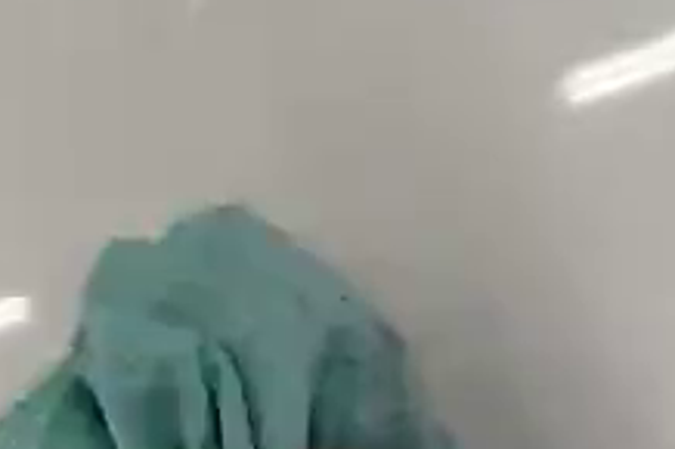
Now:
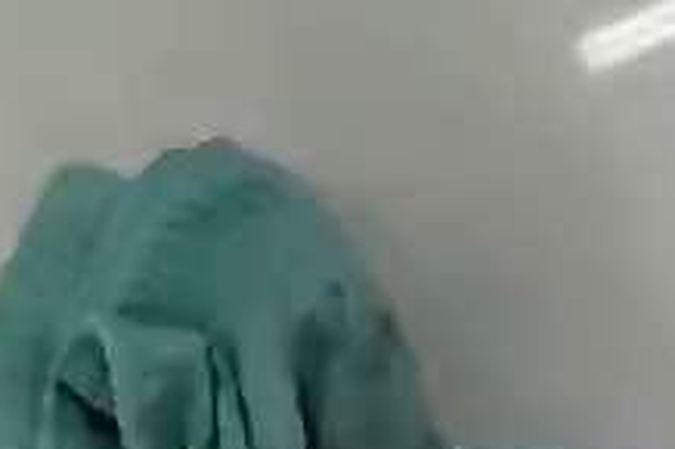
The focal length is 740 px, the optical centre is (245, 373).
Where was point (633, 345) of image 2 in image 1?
[509, 52]
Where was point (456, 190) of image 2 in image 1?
out of view
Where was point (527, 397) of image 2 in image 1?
[428, 98]
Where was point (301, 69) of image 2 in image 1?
out of view
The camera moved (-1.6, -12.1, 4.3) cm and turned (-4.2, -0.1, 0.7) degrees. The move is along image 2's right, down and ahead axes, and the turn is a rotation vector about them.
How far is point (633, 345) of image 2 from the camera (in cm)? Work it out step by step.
Same point in image 1: (509, 52)
Lens distortion: small
Corrected for the turn = (509, 52) rotated by (4.2, 0.1, -0.7) degrees = (516, -18)
Parallax in y = -18 - 345 = -363 px
Pixels from centre = -18 - 373 = -391 px
Depth = (focal length · move down - pixels from centre · move ahead) / parallax = (740 · (-12.1) - (-391) · 4.3) / (-363) = (-8954 - (-1681.3)) / (-363) = -7272.7 / (-363) = 20.0 cm
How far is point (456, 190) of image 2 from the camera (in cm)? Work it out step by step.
Same point in image 1: out of view, so can't triangulate
Estimated depth ≈ 21.3 cm
